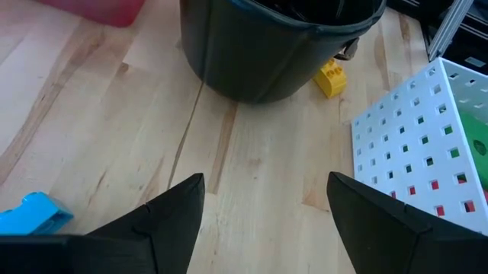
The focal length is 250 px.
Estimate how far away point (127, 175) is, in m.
0.21
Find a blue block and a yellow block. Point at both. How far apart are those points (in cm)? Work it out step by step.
Blue block: at (41, 215), depth ≈ 15.9 cm
Yellow block: at (331, 79), depth ≈ 31.5 cm
Gap across the image ≈ 27.4 cm
Depth gap = 31.5 − 15.9 = 15.6 cm
Distance = √(gap across the image² + depth gap²) = √(27.4² + 15.6²) = 31.5 cm
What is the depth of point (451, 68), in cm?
22.0
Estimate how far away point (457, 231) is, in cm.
5.9
